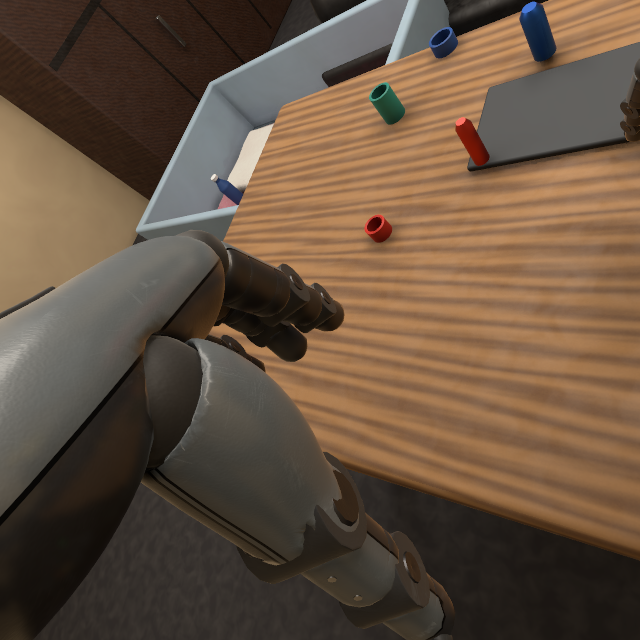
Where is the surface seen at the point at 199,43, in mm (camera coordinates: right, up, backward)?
(-736, 1689, -2915)

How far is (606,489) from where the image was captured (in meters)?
0.38

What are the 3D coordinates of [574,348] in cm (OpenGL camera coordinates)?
(23.8, -2.7, -44.7)

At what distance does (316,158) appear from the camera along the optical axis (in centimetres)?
86.6

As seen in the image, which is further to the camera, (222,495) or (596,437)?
(596,437)

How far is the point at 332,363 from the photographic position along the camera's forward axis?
625mm

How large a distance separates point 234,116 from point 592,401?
2.65 metres

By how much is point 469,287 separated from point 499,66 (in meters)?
0.36

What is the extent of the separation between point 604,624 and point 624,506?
80.4 centimetres

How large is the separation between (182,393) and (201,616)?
179.7cm

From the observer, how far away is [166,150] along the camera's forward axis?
2.78m

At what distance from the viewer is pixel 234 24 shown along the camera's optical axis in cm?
310.1

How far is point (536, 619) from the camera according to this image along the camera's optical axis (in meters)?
1.02

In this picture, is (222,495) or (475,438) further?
(475,438)

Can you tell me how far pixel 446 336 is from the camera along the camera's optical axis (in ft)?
1.76

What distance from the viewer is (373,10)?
1864mm

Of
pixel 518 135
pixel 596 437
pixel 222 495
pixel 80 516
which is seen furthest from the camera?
pixel 518 135

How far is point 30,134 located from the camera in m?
2.83

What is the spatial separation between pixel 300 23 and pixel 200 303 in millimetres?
3679

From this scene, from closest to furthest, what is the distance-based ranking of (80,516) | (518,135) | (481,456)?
1. (80,516)
2. (481,456)
3. (518,135)

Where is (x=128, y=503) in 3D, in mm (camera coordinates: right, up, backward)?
(-29, -28, -72)

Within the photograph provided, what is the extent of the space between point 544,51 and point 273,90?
2.08 m
